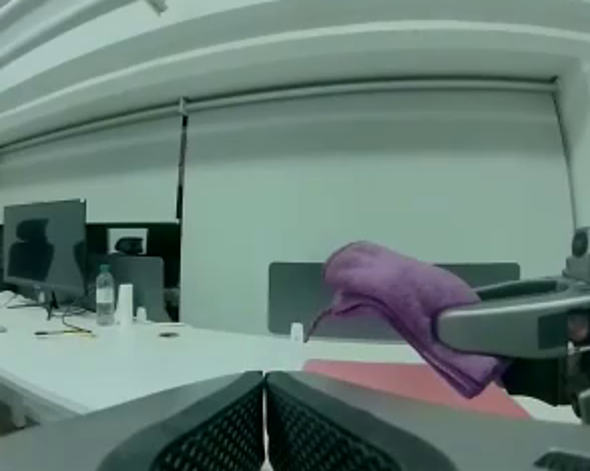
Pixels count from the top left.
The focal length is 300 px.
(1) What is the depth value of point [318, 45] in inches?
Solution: It's about 41.9 inches away.
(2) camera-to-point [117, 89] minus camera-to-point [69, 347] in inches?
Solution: Looks like 21.6 inches.
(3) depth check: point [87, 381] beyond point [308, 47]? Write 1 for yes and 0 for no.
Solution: 0
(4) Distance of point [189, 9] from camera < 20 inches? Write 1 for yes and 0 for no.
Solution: 0
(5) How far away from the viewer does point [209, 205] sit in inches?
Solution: I'd say 51.9 inches.
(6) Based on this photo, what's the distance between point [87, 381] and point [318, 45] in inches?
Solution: It's about 51.2 inches.
